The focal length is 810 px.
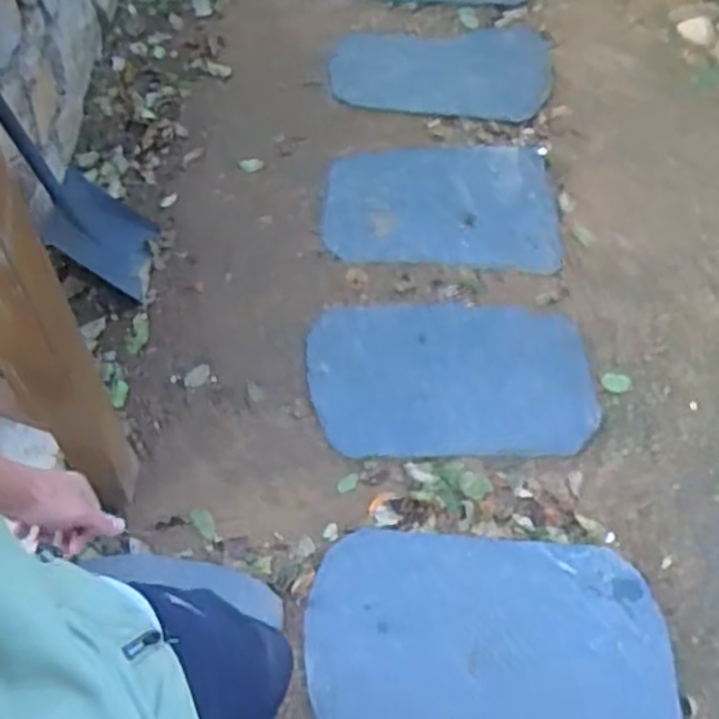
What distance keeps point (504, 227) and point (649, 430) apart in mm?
636

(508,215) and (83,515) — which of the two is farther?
(508,215)

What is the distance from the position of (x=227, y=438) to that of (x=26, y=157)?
81.8 centimetres

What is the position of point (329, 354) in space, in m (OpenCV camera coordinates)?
(-0.073, -0.012, 1.883)

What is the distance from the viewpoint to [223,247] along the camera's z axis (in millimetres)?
2126

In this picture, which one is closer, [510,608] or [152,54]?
[510,608]

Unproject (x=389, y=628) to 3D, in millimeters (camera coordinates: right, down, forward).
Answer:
(51, 502, 1533)

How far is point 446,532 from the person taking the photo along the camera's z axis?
1668 mm

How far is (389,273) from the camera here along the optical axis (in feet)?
6.654

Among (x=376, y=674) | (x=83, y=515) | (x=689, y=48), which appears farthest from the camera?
(x=689, y=48)

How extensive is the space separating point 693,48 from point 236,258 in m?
1.543

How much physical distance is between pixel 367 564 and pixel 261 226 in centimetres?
99.8

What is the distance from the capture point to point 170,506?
168.2cm

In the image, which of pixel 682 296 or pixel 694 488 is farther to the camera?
pixel 682 296

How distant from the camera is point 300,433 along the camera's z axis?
1.790 meters

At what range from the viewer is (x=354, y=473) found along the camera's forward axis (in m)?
1.738

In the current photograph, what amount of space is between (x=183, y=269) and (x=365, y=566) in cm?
93.7

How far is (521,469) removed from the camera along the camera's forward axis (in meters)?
1.747

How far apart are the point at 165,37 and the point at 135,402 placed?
139.2cm

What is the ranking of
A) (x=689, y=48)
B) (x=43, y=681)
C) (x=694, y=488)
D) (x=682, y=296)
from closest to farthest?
(x=43, y=681) → (x=694, y=488) → (x=682, y=296) → (x=689, y=48)

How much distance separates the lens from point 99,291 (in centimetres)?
206.7

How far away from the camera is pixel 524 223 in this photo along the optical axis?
2153 millimetres

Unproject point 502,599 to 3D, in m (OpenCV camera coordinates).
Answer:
(0.265, 0.454, 1.573)
